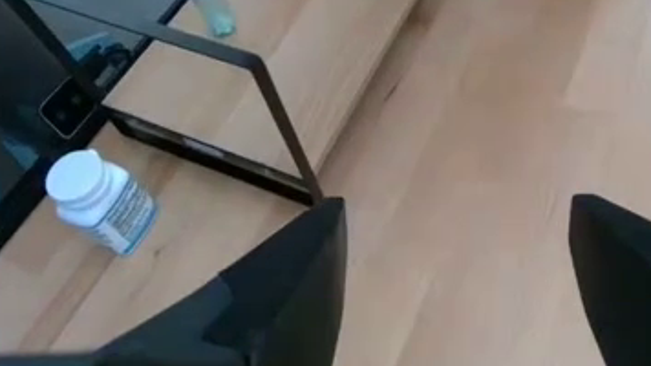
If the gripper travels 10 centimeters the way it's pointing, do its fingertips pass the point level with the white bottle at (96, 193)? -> Nope.
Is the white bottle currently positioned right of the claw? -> Nope.
